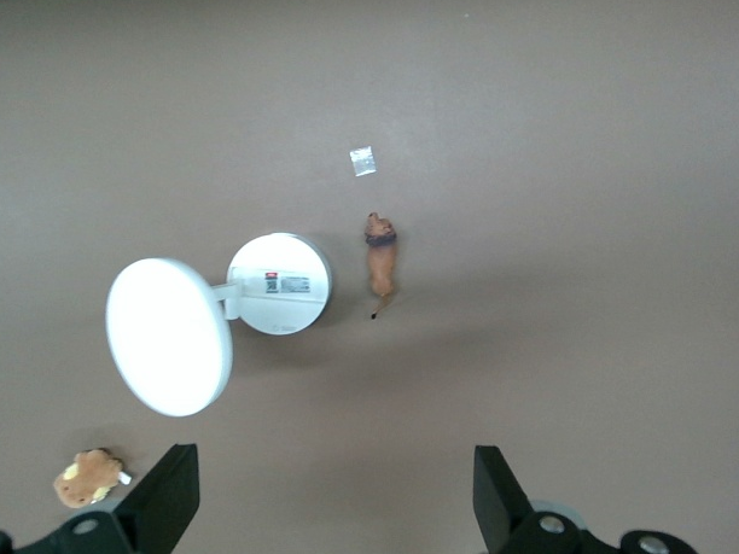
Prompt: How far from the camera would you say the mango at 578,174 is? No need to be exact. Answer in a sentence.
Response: This image doesn't seem to have a mango in it.

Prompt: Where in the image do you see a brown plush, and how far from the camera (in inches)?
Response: 89,477, 23 in

